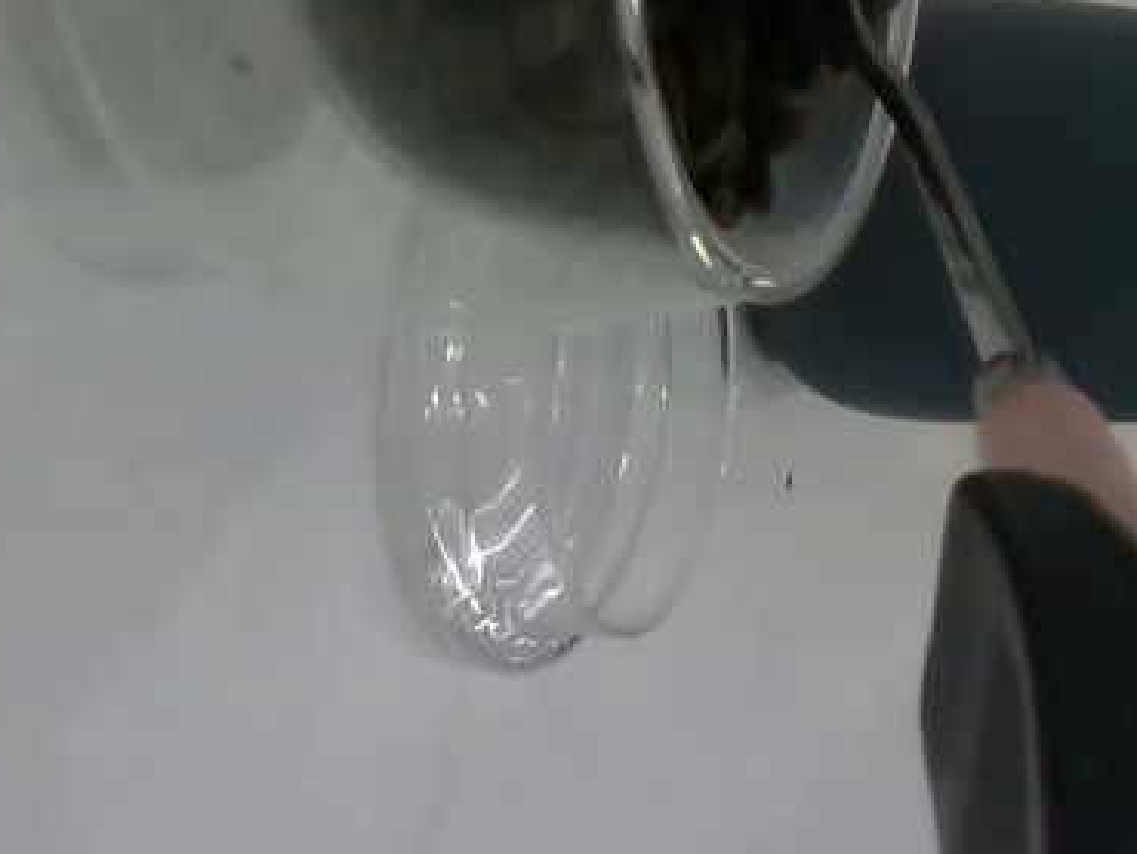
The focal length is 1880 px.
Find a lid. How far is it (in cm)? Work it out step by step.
Position in the image: (556, 463)
Endpoints: (551, 331), (575, 642)
Span in pixels = √((575 - 551)² + (642 - 331)²) = 312 px
True span ≈ 5.9 cm
Distance = focal length · true span / span in pixels = 1880 · 5.9 / 312 = 35.6 cm
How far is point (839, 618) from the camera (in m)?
0.471
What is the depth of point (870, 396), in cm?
39.7
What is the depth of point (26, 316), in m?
0.221
